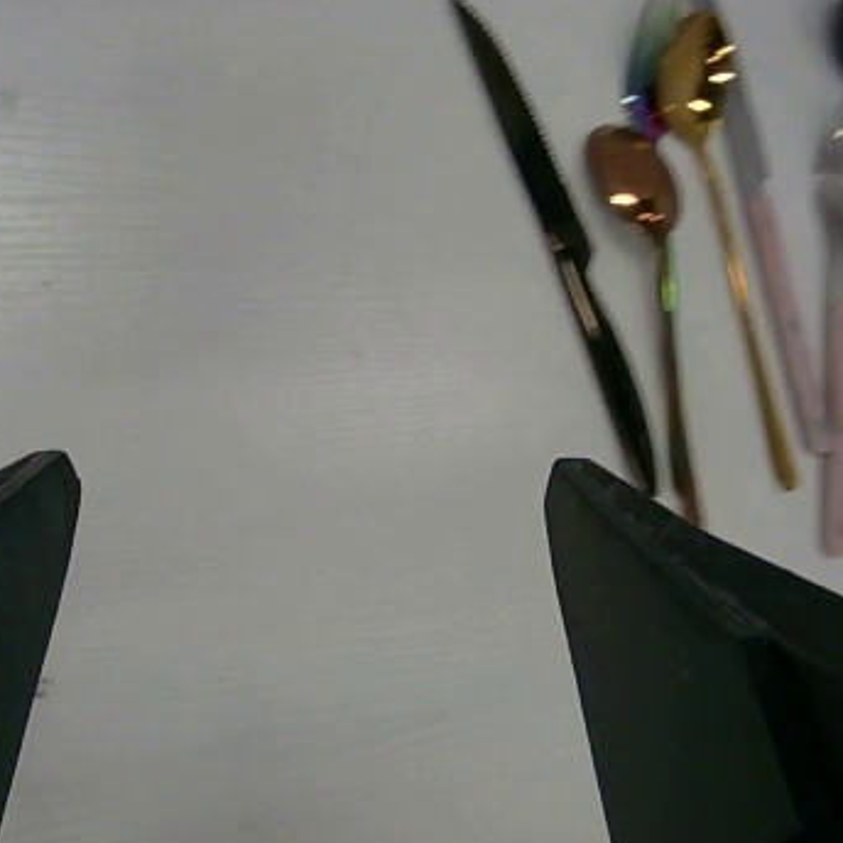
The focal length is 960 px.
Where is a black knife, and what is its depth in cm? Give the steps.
Pixel: (564, 241)
Edge pixels: (476, 11), (656, 480)
Size in the image = √((656 − 476)² + (480 − 11)²) = 502 px
Real size ≈ 20.3 cm
Distance from the camera = focal length × real size / size in the image = 960 × 20.3 / 502 = 38.8 cm
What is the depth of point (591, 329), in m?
0.384
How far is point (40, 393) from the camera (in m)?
0.313
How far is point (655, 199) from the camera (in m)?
0.392
